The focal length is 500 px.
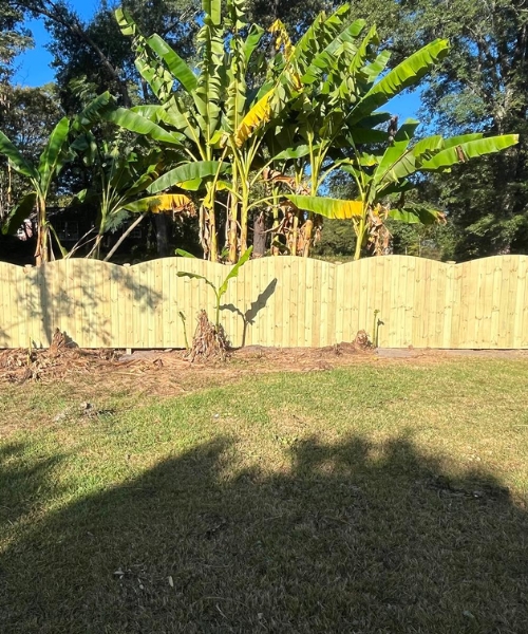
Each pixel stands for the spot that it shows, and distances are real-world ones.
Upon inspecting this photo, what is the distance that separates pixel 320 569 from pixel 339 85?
8603 mm

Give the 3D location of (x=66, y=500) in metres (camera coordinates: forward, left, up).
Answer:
(3.34, 1.33, -1.23)

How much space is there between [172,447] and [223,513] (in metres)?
1.22

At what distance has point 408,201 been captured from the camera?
79.3 feet

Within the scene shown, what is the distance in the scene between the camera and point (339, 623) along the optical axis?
2.24 m

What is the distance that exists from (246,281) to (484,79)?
1271cm

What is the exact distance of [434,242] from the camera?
2941 centimetres

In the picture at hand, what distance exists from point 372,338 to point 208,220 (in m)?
4.14

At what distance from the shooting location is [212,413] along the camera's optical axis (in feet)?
17.3

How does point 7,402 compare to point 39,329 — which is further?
point 39,329

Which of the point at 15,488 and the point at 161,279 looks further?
the point at 161,279

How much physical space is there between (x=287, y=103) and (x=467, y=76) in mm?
9592

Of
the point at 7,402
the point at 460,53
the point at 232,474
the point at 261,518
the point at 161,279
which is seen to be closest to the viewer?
the point at 261,518

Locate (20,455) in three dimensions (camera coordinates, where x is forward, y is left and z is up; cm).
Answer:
(414, 203, -116)

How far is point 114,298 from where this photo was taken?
8.67m

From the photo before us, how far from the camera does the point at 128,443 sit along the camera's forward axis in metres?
4.38

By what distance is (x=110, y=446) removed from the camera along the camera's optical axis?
4293mm

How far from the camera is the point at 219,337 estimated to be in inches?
320

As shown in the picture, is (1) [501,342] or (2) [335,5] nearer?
(1) [501,342]

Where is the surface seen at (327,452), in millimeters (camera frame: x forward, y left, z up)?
(4141, -533, -1132)

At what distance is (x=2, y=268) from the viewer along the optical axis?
8.56 meters

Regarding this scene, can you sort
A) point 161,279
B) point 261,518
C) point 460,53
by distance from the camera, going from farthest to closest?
point 460,53
point 161,279
point 261,518

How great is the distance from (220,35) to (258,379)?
6259 mm
